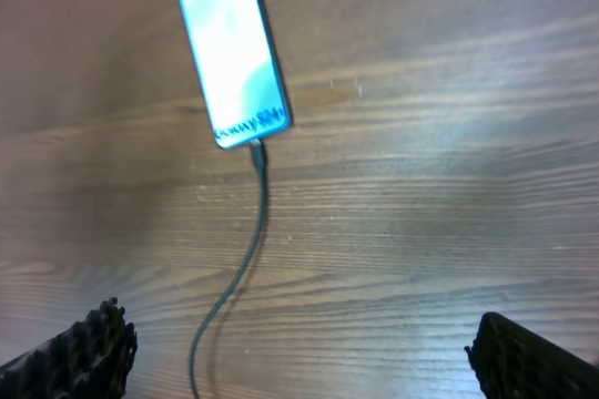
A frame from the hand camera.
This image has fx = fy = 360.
Along the gripper's pointing direction, would the phone at pixel (225, 22) lie beyond a 200 mm advance? yes
sideways move needed to align with the phone at pixel (225, 22)? Use millimeters. Positive means right. -71
